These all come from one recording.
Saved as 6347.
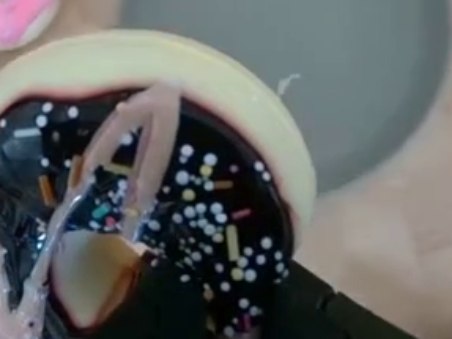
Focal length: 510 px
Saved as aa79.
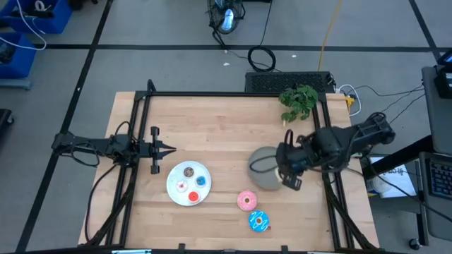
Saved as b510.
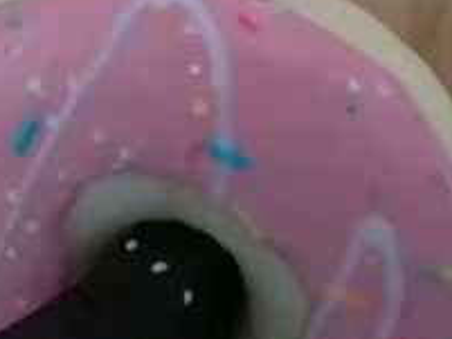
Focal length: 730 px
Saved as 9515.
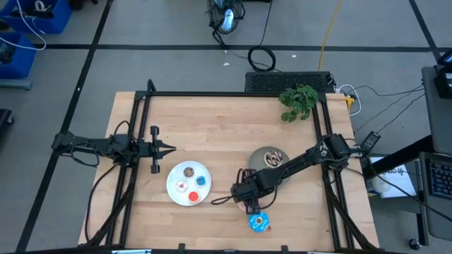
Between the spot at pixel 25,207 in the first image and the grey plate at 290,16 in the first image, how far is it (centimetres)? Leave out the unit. 27
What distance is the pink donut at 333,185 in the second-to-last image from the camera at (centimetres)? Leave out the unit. 8
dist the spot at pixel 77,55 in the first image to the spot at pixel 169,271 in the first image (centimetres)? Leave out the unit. 4
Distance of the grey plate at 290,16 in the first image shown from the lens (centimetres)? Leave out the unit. 32
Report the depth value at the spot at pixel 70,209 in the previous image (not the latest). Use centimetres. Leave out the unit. 8
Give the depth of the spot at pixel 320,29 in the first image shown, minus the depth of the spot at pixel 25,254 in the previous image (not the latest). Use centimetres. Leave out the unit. 24
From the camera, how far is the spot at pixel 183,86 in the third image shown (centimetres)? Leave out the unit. 8
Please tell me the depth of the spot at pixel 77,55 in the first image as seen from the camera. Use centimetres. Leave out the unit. 8
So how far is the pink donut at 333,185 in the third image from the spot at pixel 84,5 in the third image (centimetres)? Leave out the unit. 3
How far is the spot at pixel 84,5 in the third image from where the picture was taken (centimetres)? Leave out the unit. 8
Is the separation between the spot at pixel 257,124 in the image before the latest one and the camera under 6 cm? No
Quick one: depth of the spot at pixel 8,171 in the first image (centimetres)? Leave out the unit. 9
